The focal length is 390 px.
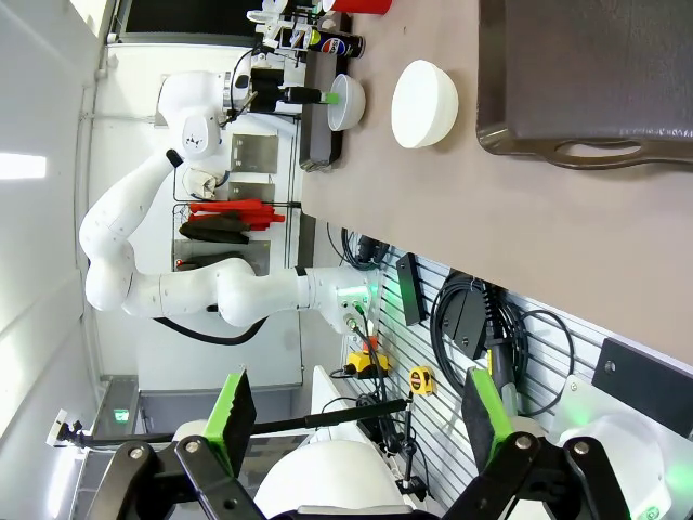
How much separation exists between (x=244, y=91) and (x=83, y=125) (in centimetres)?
398.5

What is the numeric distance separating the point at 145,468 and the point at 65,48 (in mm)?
3954

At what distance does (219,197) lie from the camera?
4.224 meters

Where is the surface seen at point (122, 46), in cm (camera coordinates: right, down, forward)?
(-255.0, -252.3, 341.5)

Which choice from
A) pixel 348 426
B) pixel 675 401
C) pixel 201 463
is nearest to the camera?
pixel 201 463

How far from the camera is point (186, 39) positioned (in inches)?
142.81

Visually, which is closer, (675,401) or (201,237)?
(675,401)

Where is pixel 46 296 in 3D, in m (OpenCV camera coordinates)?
(-2.818, 0.260, 2.888)

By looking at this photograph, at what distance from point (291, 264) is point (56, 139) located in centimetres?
307.9

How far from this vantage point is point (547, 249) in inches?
12.91

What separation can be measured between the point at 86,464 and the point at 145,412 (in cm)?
133.7

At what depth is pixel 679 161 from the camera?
18.0 centimetres

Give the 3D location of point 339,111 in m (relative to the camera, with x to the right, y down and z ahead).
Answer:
(-0.016, -0.308, 0.725)

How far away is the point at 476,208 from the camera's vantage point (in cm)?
42.1

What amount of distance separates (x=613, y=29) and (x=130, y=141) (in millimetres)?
4607

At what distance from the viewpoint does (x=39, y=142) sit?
2.452 meters

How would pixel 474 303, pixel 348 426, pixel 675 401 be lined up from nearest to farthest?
1. pixel 675 401
2. pixel 474 303
3. pixel 348 426

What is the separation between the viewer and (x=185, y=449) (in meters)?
0.088

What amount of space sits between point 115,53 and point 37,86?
5.300ft

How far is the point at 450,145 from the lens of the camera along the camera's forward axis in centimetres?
46.3

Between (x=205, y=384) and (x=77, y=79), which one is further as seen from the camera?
(x=205, y=384)

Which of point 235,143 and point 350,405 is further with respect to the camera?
point 235,143

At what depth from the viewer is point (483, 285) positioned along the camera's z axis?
1.905ft
